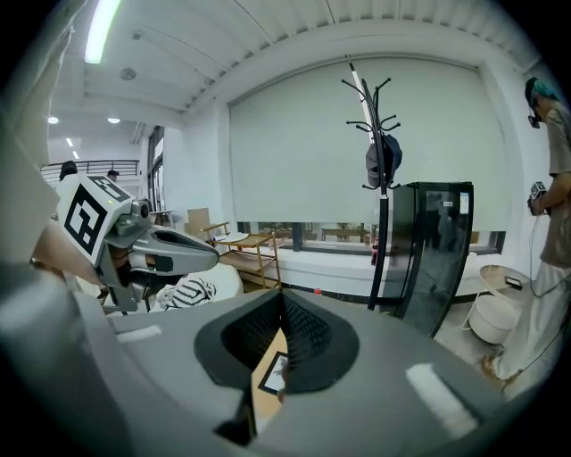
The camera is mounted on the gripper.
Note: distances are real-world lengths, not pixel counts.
The estimated distance from the spot at pixel <175, 191> to the spot at pixel <277, 212> is 2.38 m.
The Euclidean distance from the spot at pixel <222, 239> to the spot at pixel <272, 97> measures 1.71 m.
The spot at pixel <222, 239> appears at a camera distance of 1.23 m.
The range from the camera to the spot at pixel <175, 191> is 2.31 m.
Between the spot at pixel <200, 178> and the spot at pixel <268, 178>, the nearer to the camera turns out to be the spot at pixel <268, 178>.
The direct distance between the spot at pixel <268, 178> and the spot at pixel <234, 134> works out to 0.88 m.
Measured from the camera, the spot at pixel <272, 97> is 1.27 m away.
